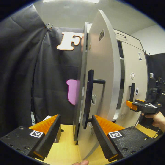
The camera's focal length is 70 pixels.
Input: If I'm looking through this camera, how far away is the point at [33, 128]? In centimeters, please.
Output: It's about 6.5cm away.
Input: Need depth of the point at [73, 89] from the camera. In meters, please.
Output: Close to 0.672m.
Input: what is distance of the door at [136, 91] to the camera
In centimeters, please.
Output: Roughly 38.7cm from the viewpoint.
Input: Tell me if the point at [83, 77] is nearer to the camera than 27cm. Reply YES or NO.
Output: NO
